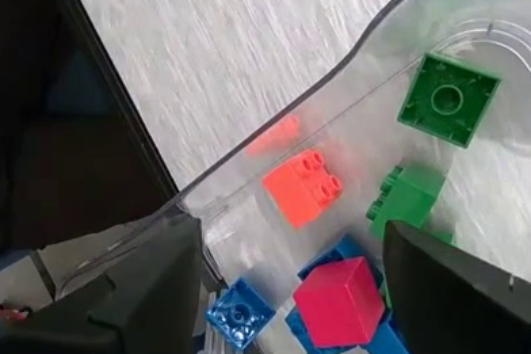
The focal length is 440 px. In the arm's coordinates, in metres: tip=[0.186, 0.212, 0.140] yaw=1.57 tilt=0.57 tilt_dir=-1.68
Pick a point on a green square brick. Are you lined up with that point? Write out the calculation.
Green square brick: pixel (447, 95)
Where the gripper would land: (426, 131)
Gap right in the image ≈ 0.011 m
Gap up in the image ≈ 0.021 m
Image right, in the arm's axes = (cos(yaw), sin(yaw)) = (cos(1.57), sin(1.57)) = (0.001, 1.000)
Image up, in the arm's axes = (-sin(yaw), cos(yaw)) = (-1.000, 0.001)
Move = gap right × image right + gap up × image up = 0.011 × (0.001, 1.000) + 0.021 × (-1.000, 0.001) = (-0.021, 0.011) m
Goal = tip + move = (0.186, 0.212) + (-0.021, 0.011) = (0.165, 0.223) m
Length of the move = √((-0.021)² + 0.011²) = 0.024 m
Lined up (within 0.02 m)? 0.024 ≥ 0.02, so no
